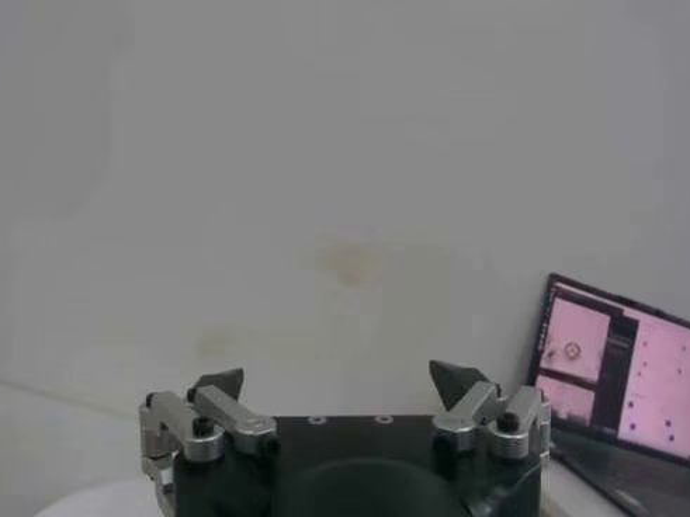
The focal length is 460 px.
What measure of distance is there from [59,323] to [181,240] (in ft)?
0.691

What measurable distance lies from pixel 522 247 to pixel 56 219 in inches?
28.46

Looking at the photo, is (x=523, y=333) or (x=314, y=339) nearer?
(x=314, y=339)

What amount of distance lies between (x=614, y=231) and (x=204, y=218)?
68.9cm

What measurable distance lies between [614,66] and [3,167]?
3.193 feet

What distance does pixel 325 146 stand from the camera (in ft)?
2.316

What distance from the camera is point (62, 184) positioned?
0.640 metres

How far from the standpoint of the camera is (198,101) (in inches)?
26.25

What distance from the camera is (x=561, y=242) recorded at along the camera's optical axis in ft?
2.630

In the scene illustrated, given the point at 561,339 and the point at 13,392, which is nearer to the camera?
the point at 13,392

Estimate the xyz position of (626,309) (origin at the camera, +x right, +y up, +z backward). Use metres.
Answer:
(0.486, -0.089, -0.825)

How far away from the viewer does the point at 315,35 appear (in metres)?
0.696

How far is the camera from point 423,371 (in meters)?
0.762

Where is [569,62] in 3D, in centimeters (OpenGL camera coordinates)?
(36.9, 32.3, -78.6)

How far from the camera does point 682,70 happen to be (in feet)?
2.733

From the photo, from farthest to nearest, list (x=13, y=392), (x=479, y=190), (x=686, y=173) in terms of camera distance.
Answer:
(x=686, y=173)
(x=479, y=190)
(x=13, y=392)

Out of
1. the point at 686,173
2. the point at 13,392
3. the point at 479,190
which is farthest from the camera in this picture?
the point at 686,173

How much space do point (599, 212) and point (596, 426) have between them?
359 mm

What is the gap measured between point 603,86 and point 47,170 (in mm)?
890

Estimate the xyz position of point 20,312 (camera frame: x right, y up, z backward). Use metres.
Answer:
(-0.462, -0.077, -0.627)

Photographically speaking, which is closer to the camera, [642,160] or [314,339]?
[314,339]

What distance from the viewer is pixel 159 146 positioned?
659 mm

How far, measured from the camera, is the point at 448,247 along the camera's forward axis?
758 millimetres
